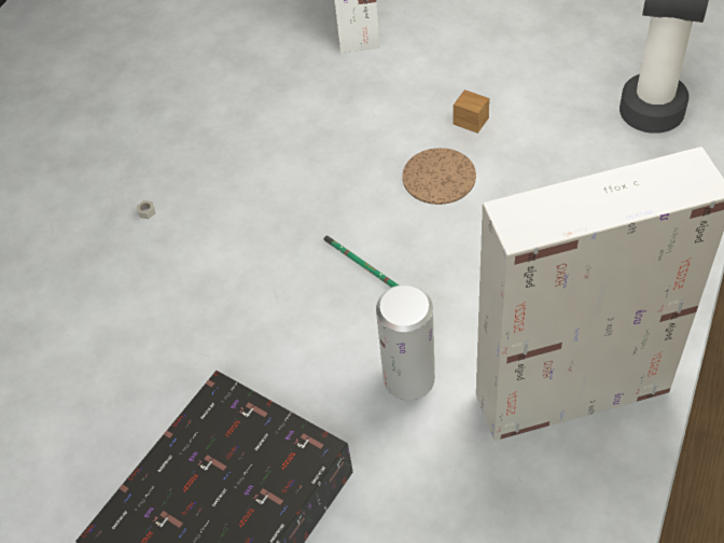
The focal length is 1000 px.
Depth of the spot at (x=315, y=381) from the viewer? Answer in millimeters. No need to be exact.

1044

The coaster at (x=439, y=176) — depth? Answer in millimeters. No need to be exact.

1199

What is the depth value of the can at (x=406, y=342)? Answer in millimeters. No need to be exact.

932

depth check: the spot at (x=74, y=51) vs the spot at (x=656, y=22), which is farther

spot at (x=74, y=51)

